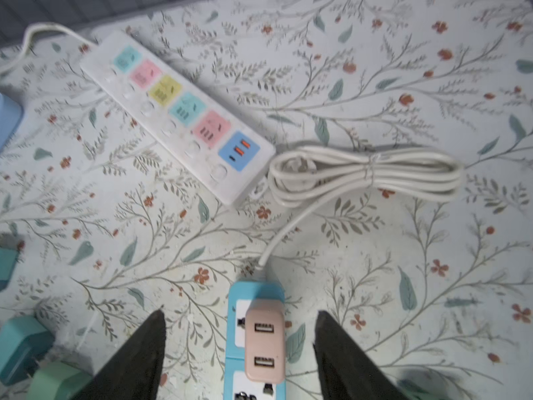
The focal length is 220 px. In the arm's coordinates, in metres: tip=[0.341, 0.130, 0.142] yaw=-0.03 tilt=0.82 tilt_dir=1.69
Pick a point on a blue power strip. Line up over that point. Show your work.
Blue power strip: pixel (247, 290)
Going straight down, the gripper lands at: (252, 306)
Error right in the picture ≈ -0.009 m
Error up in the picture ≈ 0.008 m
Picture right, in the arm's axes = (cos(yaw), sin(yaw)) = (cos(-0.03), sin(-0.03)) = (1.000, -0.030)
Picture up, in the arm's axes = (-sin(yaw), cos(yaw)) = (0.030, 1.000)
Move = error right * picture right + error up * picture up = -0.009 * (1.000, -0.030) + 0.008 * (0.030, 1.000) = (-0.009, 0.008) m
Target = tip + move = (0.341, 0.130) + (-0.009, 0.008) = (0.332, 0.138) m
Distance to move = sqrt((-0.009)^2 + 0.008^2) = 0.012 m
Lined up before moving (within 0.02 m)? 0.012 < 0.02, so yes
